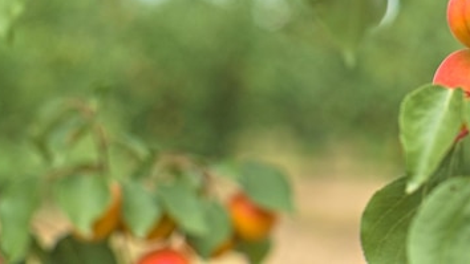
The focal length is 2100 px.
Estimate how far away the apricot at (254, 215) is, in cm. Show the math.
Edges: (227, 203), (271, 231)
Physical size ≈ 4.2 cm
Apparent size = √((271 - 227)² + (231 - 203)²) = 52 px
Depth = focal length × physical size / apparent size = 2100 × 4.2 / 52 = 169.6 cm
